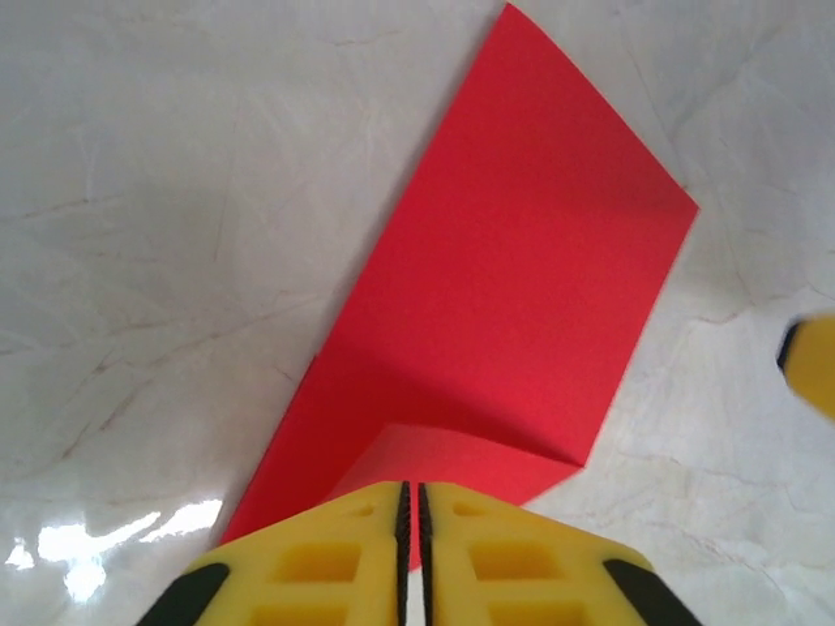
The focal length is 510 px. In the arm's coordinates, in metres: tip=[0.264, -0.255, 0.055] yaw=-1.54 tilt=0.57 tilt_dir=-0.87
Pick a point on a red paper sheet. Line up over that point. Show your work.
Red paper sheet: at (485, 333)
Going straight down, the gripper lands at: (343, 442)
Error right in the image ≈ 0.041 m
Error up in the image ≈ 0.024 m
Image right, in the arm's axes = (cos(yaw), sin(yaw)) = (cos(-1.54), sin(-1.54)) = (0.031, -1.000)
Image up, in the arm's axes = (-sin(yaw), cos(yaw)) = (1.000, 0.031)
Move = error right · image right + error up · image up = 0.041 · (0.031, -1.000) + 0.024 · (1.000, 0.031) = (0.025, -0.040) m
New position = tip + move = (0.264, -0.255) + (0.025, -0.040) = (0.289, -0.295) m
Distance to move = √(0.025² + (-0.040)²) = 0.047 m
Lined up already (within 0.02 m)? 0.047 ≥ 0.02, so no
